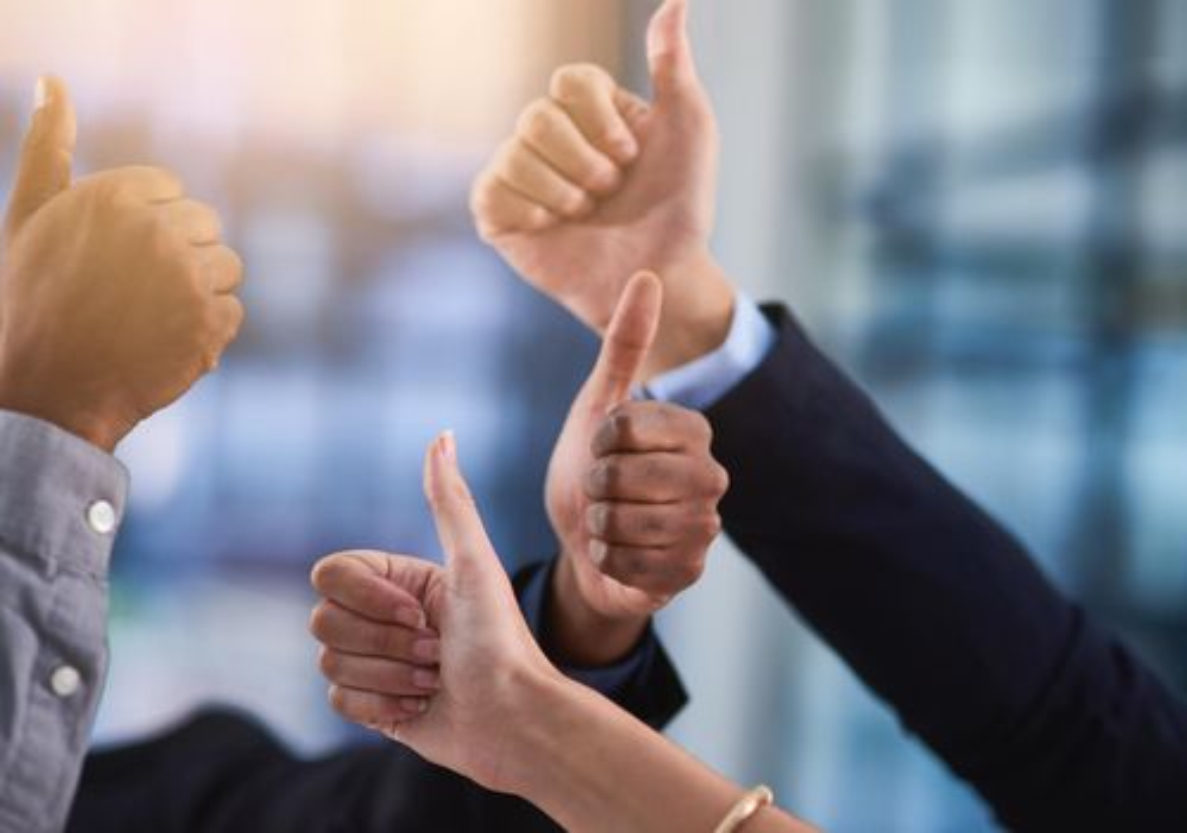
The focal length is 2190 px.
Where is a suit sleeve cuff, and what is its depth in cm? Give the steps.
Location: (622, 677)
Opposite edges: (515, 581), (676, 712)
Size in the image = √((676 - 515)² + (712 - 581)²) = 208 px
Actual size ≈ 9.5 cm
Depth = focal length · actual size / size in the image = 2190 · 9.5 / 208 = 100.0 cm
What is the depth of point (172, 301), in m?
0.830
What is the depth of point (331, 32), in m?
1.092
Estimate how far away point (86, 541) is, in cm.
85.7
